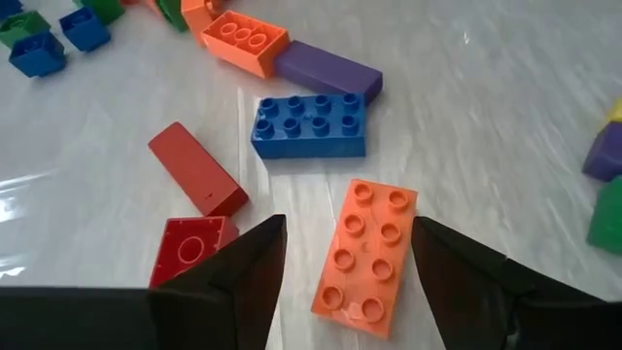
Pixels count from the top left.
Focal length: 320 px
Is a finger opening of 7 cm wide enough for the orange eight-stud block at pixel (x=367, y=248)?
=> Yes.
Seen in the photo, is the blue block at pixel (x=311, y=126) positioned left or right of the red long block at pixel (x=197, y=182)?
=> right
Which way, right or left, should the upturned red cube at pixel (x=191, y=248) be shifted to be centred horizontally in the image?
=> right
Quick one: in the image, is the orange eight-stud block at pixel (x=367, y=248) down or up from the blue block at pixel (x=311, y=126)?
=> down
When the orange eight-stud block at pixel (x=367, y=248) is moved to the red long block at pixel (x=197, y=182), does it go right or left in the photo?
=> left
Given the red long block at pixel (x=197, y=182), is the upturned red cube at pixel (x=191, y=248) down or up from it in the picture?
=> down
